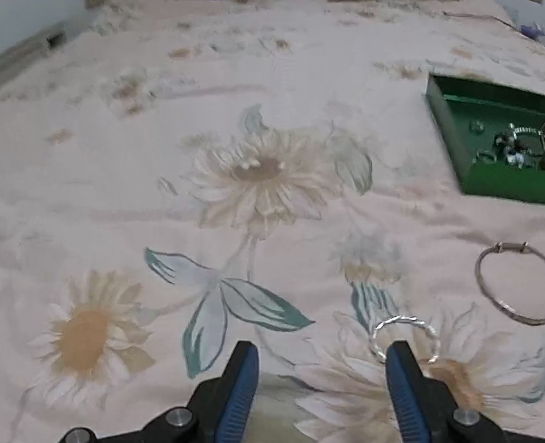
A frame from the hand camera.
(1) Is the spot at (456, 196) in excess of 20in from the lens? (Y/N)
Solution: N
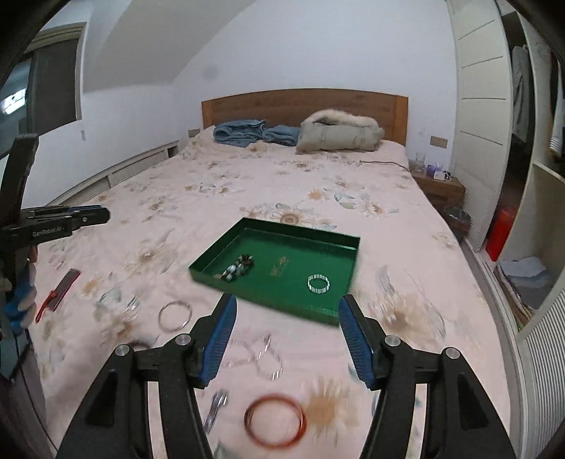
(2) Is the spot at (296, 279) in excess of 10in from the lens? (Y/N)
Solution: Y
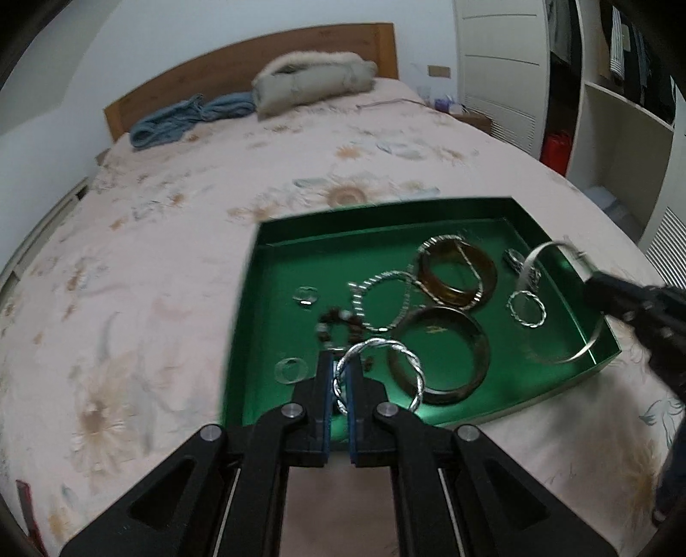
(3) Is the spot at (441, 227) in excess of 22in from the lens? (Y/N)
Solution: N
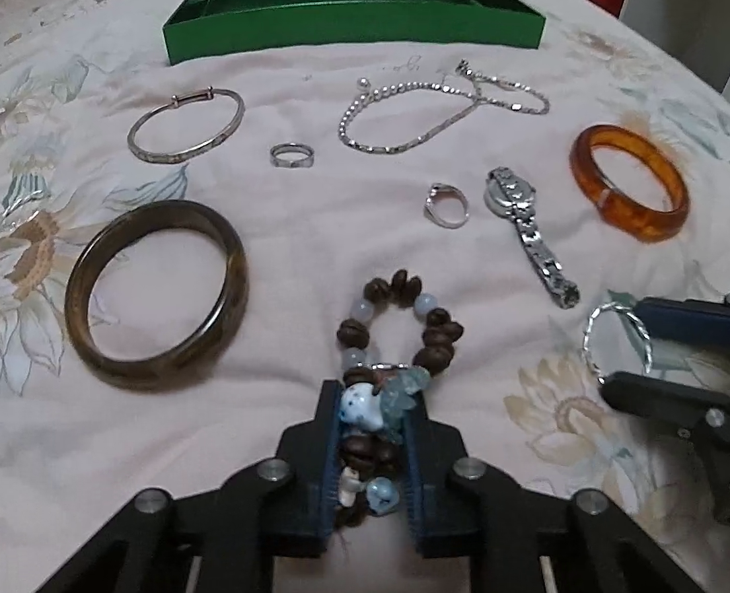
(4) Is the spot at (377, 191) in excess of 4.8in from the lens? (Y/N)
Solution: Y
